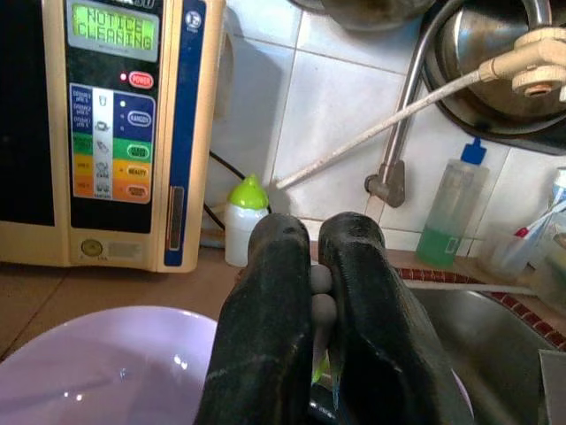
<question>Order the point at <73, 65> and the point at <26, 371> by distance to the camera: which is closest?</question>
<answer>The point at <26, 371>.</answer>
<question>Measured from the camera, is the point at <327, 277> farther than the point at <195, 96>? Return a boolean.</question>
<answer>False</answer>
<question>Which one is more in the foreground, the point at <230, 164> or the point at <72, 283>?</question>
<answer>The point at <72, 283>.</answer>
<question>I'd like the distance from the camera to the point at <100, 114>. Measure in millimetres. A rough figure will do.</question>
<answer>301 mm.</answer>
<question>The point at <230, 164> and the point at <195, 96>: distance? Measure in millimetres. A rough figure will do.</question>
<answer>196 mm.</answer>
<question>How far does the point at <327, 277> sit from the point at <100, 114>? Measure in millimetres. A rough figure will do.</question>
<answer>295 mm.</answer>
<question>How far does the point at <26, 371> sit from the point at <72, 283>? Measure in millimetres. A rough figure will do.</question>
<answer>167 mm.</answer>
